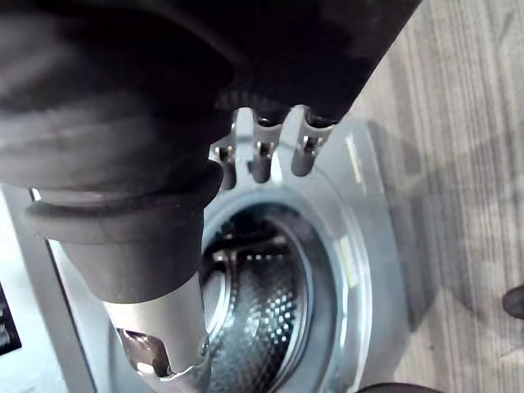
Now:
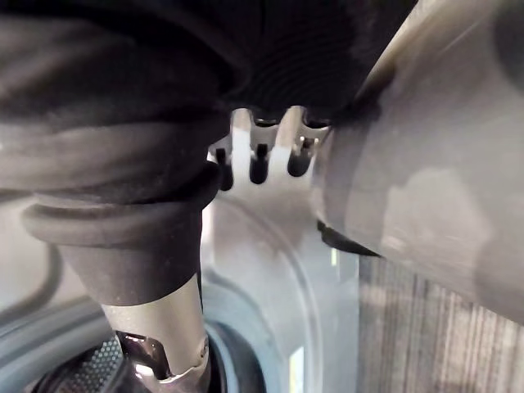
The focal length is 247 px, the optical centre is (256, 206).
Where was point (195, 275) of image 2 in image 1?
on the gripper
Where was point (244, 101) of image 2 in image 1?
on the gripper
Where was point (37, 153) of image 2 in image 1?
on the gripper
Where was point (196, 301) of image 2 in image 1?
on the gripper
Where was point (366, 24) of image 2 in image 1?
on the gripper
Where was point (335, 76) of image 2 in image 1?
on the gripper
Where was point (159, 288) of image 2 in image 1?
on the gripper
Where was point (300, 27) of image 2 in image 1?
on the gripper
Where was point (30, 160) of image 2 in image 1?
on the gripper
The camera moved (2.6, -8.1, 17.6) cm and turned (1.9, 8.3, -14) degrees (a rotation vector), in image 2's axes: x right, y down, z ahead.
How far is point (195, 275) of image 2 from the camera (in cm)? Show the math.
Same point in image 1: it moves with the camera, so can't triangulate
Depth by eye ~ 8.3 cm
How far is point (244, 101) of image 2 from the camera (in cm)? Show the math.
Same point in image 1: it moves with the camera, so can't triangulate
Depth by eye ~ 7.0 cm
